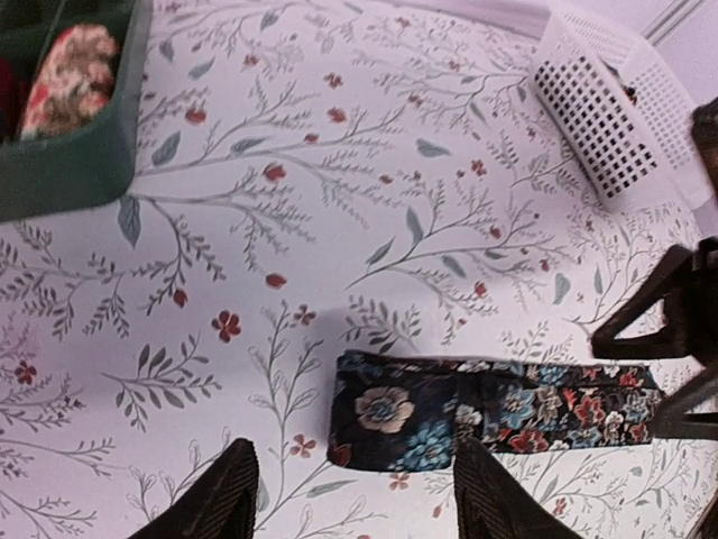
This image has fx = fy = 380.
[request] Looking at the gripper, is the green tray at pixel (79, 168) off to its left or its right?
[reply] Going by the photo, left.
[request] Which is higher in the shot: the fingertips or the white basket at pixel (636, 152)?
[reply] In the shot, the white basket at pixel (636, 152) appears higher than the fingertips.
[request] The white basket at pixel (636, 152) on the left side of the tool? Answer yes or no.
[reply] No
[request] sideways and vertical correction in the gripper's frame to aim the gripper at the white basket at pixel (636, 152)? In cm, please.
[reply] Move the gripper 26 centimeters right and 6 centimeters up.
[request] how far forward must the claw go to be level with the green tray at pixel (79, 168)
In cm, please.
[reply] Around 9 centimeters to go.
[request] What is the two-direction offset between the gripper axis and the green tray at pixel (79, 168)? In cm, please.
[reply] The in-plane displacement from the gripper axis to the green tray at pixel (79, 168) amounts to 14 centimeters left and 6 centimeters up.
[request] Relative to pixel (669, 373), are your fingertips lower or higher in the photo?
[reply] The fingertips are lower in the photo.
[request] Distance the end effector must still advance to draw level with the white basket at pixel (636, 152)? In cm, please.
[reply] Approx. 24 centimeters.
